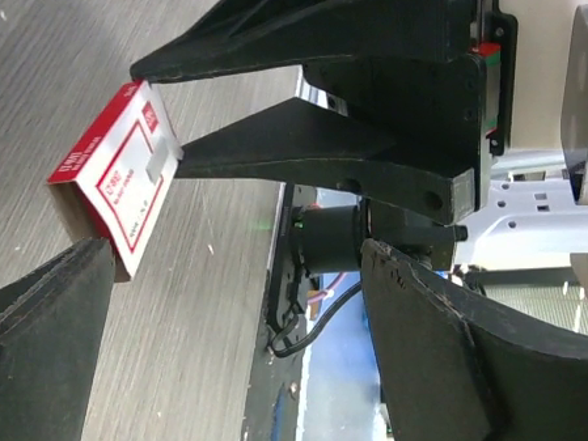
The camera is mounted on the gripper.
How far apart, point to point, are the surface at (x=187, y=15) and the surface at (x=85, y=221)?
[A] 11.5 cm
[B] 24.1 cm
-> [B] 24.1 cm
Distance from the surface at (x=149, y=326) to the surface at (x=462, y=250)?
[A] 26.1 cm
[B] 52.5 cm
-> [A] 26.1 cm
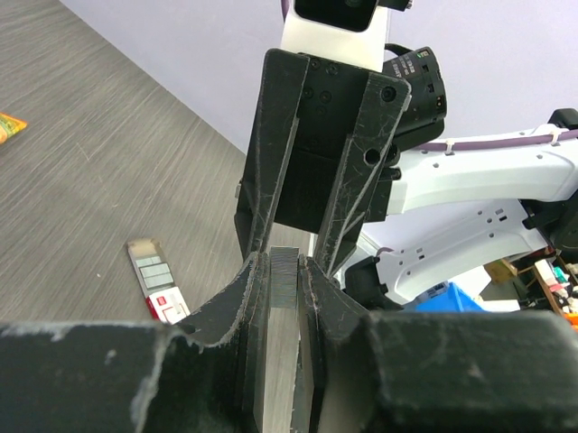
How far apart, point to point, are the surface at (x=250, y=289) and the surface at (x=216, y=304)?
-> 1.3 cm
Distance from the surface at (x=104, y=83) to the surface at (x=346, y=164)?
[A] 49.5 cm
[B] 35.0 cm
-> [A] 49.5 cm
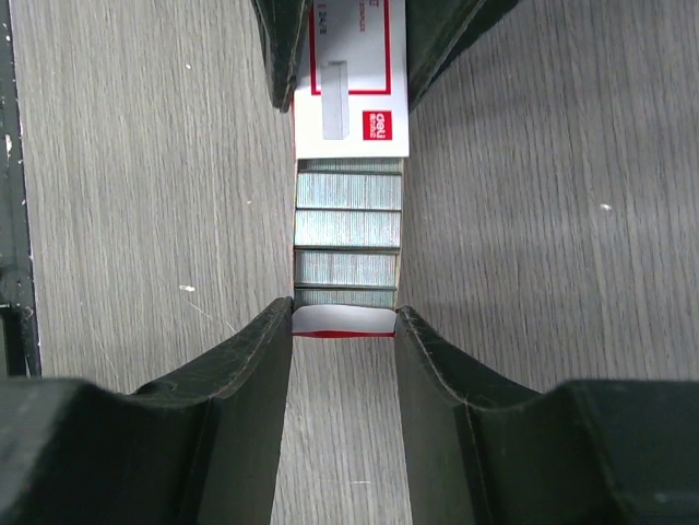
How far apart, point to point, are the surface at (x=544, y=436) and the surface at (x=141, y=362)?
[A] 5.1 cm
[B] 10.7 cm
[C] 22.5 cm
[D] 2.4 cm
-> [C] 22.5 cm
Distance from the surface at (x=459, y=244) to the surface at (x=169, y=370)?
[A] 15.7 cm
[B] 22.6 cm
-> [A] 15.7 cm
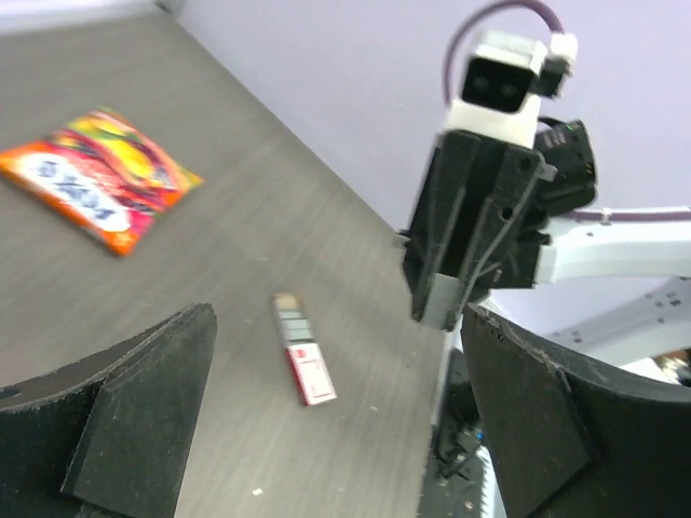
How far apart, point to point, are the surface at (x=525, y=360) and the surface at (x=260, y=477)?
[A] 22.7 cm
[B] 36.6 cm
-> [B] 36.6 cm
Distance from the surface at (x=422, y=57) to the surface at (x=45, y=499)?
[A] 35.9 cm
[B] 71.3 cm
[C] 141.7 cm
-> [B] 71.3 cm
